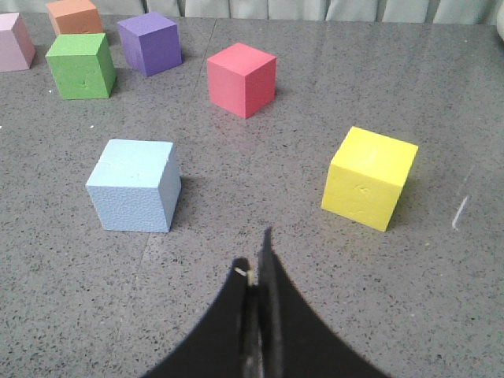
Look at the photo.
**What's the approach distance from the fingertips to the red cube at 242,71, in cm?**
About 36.5cm along the axis.

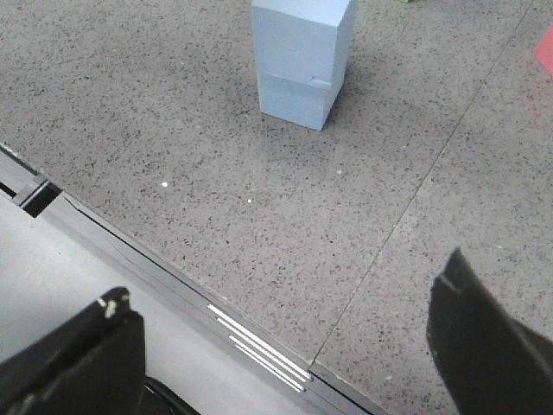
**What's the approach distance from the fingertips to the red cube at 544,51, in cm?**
About 33.1cm along the axis.

